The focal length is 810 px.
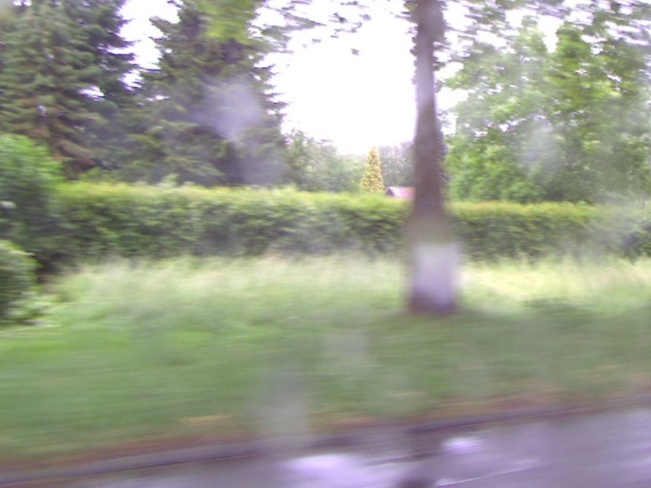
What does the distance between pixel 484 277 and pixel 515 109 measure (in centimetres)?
1275

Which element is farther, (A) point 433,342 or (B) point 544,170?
(B) point 544,170

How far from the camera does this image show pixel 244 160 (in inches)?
1672

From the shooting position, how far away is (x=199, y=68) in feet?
132

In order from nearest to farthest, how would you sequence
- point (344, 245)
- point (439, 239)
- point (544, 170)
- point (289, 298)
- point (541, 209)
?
point (439, 239) → point (289, 298) → point (344, 245) → point (541, 209) → point (544, 170)

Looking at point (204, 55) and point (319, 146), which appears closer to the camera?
point (204, 55)

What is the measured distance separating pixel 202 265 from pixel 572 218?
573 inches

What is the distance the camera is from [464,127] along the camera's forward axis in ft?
116

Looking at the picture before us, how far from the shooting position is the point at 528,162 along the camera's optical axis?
30438mm

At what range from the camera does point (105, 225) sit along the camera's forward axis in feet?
72.8

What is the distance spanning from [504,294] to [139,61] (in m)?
30.0

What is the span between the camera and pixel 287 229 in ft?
79.4

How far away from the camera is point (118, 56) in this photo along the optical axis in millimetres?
43617

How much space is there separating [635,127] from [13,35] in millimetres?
28113

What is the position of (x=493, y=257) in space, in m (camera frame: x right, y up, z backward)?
(5.71, -0.43, -27.11)

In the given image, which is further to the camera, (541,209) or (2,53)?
(2,53)

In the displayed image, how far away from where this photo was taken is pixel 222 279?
19219mm

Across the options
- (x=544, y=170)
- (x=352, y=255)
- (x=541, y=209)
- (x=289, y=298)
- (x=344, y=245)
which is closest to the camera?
(x=289, y=298)

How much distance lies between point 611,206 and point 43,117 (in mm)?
26234

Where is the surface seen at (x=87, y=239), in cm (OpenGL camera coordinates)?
(-627, 13, -2257)

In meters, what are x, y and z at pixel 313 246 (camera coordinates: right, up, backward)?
(-0.31, -0.08, -24.83)

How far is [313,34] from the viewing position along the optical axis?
13847 millimetres

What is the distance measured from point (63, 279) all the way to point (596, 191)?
78.7 feet
